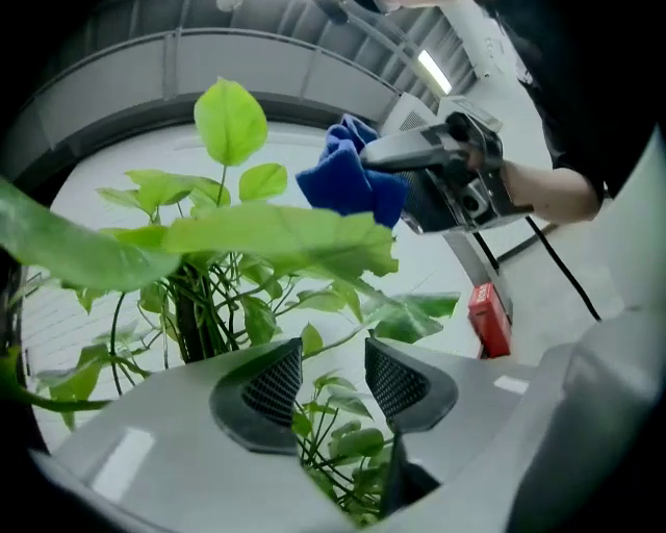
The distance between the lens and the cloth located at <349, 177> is eleven centimetres.
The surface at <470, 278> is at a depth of one hundred thirty-seven centimetres.
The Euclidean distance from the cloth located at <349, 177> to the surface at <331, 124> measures two hundred seventy centimetres.
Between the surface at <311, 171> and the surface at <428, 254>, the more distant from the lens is the surface at <428, 254>.
